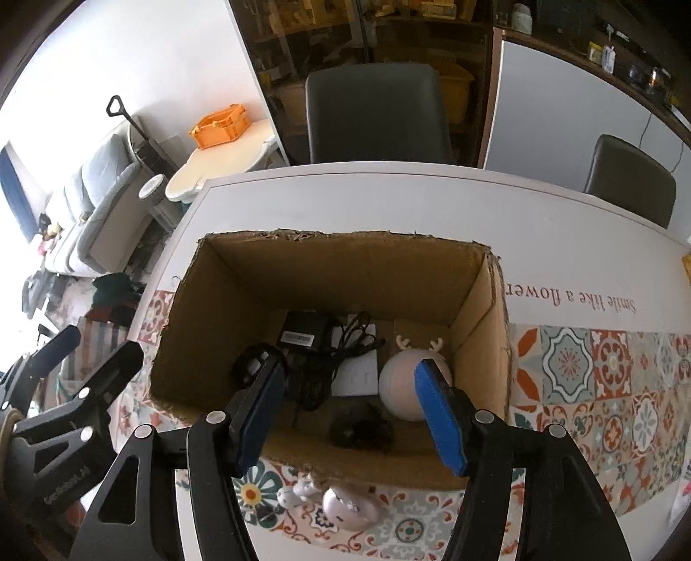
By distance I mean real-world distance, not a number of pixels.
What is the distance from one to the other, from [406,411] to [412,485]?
0.385 ft

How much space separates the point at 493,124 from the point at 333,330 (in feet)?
2.857

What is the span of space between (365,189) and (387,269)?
26.5 centimetres

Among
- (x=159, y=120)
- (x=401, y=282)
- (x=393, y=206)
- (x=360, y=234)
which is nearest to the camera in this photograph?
(x=360, y=234)

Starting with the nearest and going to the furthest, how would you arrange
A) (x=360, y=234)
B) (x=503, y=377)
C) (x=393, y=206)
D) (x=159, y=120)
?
1. (x=503, y=377)
2. (x=360, y=234)
3. (x=393, y=206)
4. (x=159, y=120)

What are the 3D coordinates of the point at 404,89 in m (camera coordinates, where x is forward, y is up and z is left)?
(0.540, 0.554, -0.147)

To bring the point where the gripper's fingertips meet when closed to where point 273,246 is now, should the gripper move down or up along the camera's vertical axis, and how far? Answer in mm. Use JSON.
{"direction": "up", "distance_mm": 77}

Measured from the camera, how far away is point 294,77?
2.552 ft

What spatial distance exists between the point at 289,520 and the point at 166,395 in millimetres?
198

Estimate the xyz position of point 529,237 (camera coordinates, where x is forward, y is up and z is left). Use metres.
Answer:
(0.331, 0.092, -0.274)

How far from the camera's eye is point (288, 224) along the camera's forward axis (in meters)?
0.408

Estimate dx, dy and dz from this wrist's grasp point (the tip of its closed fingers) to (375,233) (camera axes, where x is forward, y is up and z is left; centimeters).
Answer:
(5.0, 8.0, -1.6)

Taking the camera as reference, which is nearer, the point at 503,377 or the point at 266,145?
the point at 503,377

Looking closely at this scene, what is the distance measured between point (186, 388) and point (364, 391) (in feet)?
0.555

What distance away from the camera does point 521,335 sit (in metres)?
0.272

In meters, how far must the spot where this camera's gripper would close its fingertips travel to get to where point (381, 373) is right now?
0.129

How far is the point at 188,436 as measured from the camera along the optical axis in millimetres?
61

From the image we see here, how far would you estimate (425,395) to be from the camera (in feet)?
0.332

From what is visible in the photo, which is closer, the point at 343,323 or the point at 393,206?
the point at 343,323

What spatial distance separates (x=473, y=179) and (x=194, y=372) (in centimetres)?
48.9

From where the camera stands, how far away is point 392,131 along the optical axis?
0.630 m

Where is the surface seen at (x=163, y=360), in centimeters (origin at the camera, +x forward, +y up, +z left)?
(16.4, -4.9, 14.3)

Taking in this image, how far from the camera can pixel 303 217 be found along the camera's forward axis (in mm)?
410

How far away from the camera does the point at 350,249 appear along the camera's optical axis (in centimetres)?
19.2

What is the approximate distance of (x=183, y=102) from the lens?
1.046 metres

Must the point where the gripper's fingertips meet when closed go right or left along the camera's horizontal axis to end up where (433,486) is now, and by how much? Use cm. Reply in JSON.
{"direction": "right", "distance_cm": 4.3}

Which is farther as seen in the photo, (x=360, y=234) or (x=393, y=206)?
(x=393, y=206)
